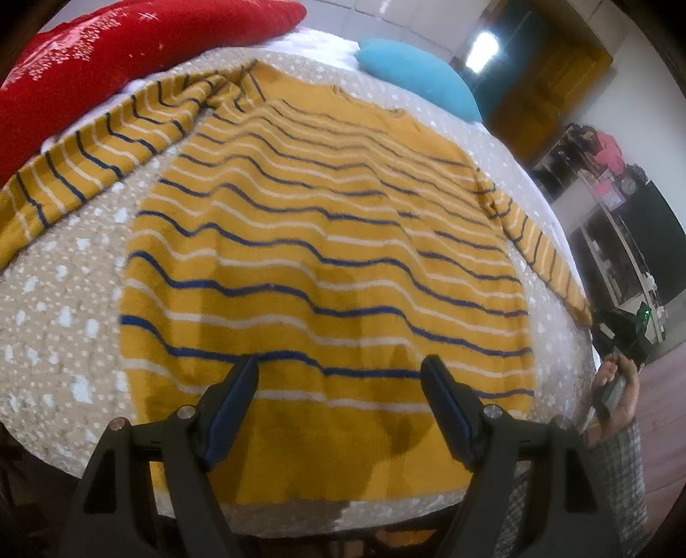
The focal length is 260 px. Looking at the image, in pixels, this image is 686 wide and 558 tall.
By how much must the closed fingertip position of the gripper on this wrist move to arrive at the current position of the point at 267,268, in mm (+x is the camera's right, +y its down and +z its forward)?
(-44, -47, 30)

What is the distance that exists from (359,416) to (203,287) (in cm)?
11.7

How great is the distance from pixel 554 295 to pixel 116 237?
1.799 feet

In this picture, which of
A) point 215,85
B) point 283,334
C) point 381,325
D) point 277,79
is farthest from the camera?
point 277,79

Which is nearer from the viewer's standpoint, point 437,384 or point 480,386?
point 437,384

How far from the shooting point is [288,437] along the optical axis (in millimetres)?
115

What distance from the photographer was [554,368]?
24.7 centimetres

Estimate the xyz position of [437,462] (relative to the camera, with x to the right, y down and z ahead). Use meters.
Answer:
(0.063, 0.112, 0.133)

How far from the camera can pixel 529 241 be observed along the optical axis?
0.322 meters

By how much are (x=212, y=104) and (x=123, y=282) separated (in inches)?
10.40

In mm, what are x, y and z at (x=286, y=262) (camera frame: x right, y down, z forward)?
(-34, -16, 167)

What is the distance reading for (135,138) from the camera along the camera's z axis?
0.182 metres

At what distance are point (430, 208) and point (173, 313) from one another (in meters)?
0.261

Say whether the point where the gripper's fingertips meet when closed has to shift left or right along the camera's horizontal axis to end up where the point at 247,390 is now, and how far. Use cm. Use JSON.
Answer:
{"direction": "left", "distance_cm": 3.6}

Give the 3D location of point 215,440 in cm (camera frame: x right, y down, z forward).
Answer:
(-3.7, 4.6, 6.4)

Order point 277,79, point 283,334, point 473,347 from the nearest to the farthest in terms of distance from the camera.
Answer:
point 283,334 < point 473,347 < point 277,79

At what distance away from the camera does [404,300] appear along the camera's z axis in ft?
0.609

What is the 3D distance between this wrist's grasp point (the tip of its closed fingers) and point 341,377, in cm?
2.7

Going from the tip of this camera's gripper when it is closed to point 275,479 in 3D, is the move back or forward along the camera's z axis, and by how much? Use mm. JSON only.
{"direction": "back", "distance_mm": 29}

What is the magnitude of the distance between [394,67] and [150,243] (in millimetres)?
804

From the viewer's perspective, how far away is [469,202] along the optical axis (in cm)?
30.9

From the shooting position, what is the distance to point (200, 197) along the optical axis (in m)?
0.181

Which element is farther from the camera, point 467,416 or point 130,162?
point 130,162

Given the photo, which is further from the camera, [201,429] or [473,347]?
[473,347]

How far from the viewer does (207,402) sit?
7.5cm

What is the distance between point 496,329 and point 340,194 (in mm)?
191

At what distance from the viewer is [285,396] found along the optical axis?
124 millimetres
